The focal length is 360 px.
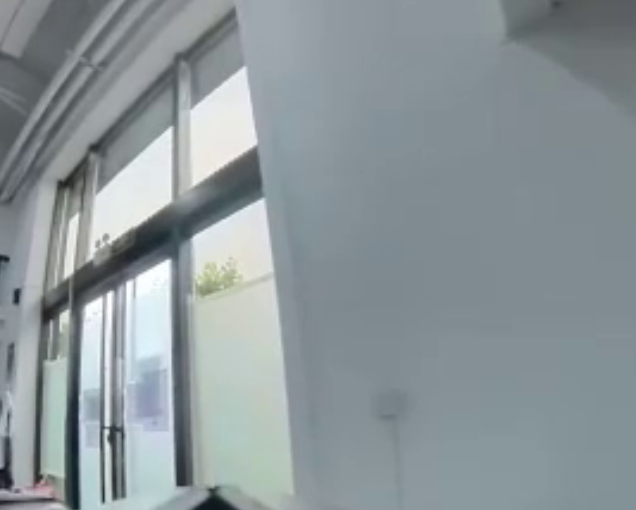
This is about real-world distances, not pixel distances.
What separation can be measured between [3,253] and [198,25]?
407.0cm

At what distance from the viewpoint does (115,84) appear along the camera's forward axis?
3.17 meters

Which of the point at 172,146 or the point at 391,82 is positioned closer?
the point at 391,82

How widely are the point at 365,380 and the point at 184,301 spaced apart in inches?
55.06

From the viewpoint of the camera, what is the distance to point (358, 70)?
1574mm

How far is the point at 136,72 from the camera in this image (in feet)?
10.32

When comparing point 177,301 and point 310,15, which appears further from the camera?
point 177,301

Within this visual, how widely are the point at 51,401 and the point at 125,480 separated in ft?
5.15

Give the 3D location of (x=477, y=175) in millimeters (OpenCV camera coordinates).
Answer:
(524, -262, 1192)

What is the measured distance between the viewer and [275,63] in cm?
190.4

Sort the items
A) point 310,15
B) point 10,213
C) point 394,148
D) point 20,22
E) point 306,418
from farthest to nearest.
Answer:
point 10,213 → point 20,22 → point 310,15 → point 394,148 → point 306,418

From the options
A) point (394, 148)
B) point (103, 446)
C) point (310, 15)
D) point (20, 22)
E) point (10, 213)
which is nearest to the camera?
point (394, 148)

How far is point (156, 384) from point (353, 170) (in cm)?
177.2

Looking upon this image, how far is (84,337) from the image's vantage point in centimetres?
269.9

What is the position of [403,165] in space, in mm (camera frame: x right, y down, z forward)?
(314, -322, 1337)

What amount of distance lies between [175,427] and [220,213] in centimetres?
136.7

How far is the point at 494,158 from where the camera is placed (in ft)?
3.86

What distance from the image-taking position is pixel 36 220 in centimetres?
357.8

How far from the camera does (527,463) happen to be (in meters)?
0.86

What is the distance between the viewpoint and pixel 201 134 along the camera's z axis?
107.28 inches

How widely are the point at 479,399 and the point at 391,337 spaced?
0.33 m

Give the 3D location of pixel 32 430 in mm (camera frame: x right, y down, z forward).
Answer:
(-2915, 1821, 2691)

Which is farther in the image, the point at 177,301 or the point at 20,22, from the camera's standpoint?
the point at 20,22
